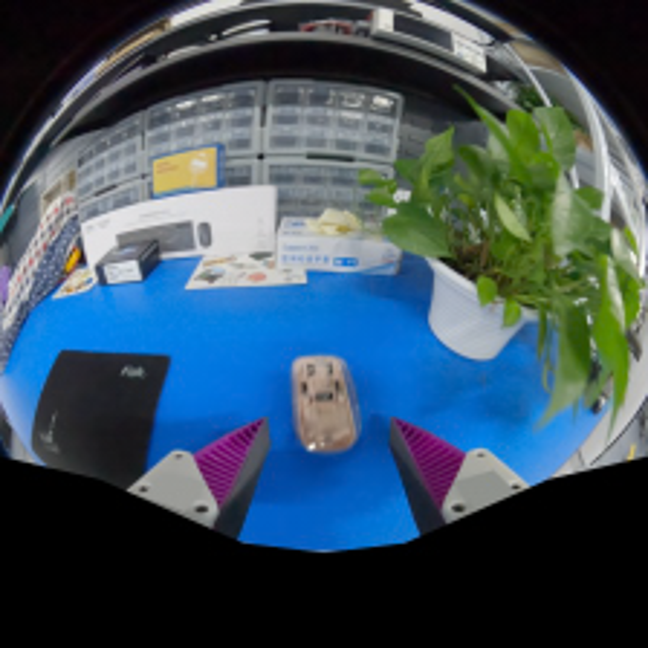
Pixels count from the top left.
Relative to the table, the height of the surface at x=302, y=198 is 10 centimetres.
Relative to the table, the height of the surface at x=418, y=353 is 0 centimetres.
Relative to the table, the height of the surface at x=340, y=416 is 2 centimetres.
